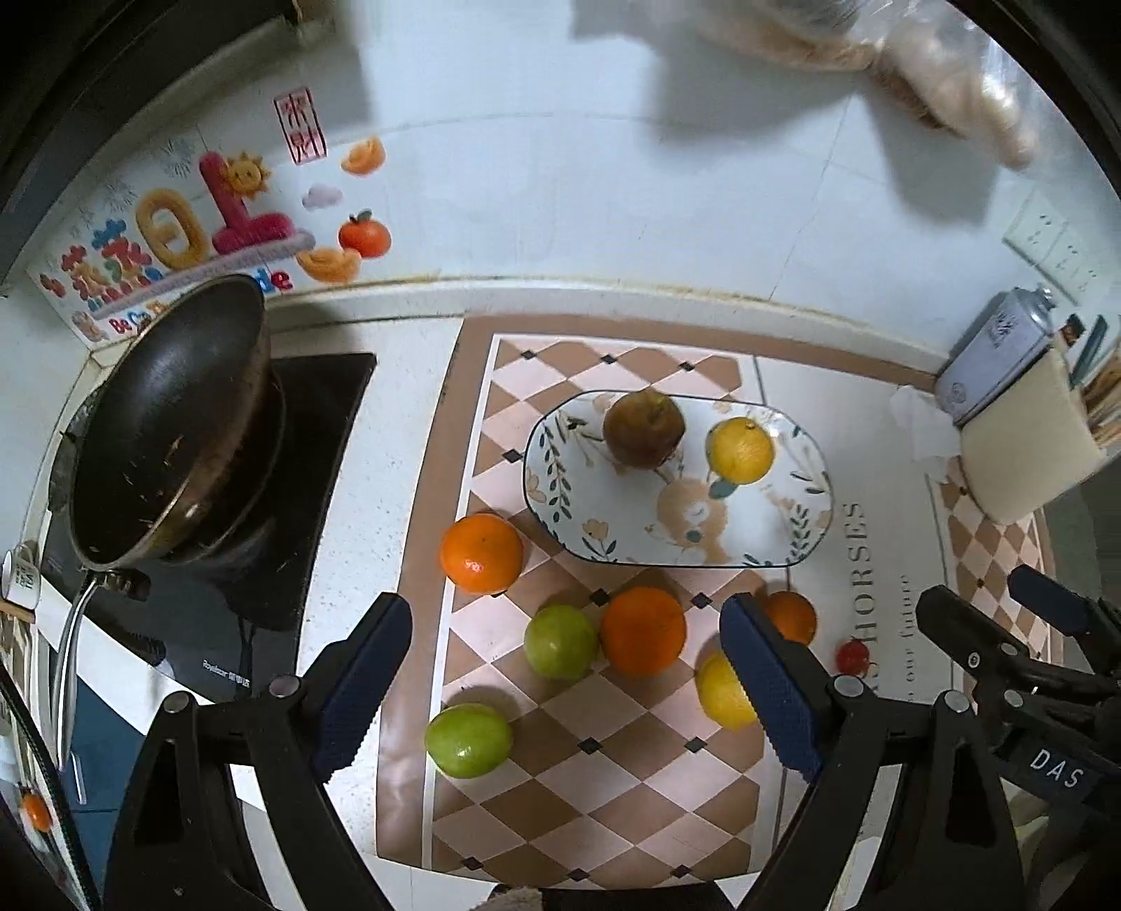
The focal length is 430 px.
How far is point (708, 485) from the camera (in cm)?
36.4
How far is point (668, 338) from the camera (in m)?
0.446
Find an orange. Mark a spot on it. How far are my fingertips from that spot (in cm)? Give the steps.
Where the fingertips would meet: pixel (562, 587), depth ≈ 13.1 cm
Orange: pixel (480, 549), depth ≈ 29.8 cm
Forward = object depth - fingertip depth = 29.8 - 13.1 = 16.7 cm
Right of the fingertips ≈ -5.8 cm
Down from the fingertips ≈ 1.7 cm
Straight-line distance = √(forward² + right² + down²) = √(16.7² + (-5.8)² + 1.7²) = 17.8 cm
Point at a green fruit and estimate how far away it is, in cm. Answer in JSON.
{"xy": [469, 738], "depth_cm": 24.2}
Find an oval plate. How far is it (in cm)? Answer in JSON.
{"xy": [679, 514], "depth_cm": 35.2}
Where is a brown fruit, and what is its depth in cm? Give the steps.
Pixel: (644, 425)
Edge pixels: (614, 457), (671, 400)
Apparent size = √((671 - 614)² + (457 - 400)²) = 81 px
Actual size ≈ 6.5 cm
Depth = focal length · actual size / apparent size = 430 · 6.5 / 81 = 34.5 cm
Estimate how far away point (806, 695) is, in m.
0.066
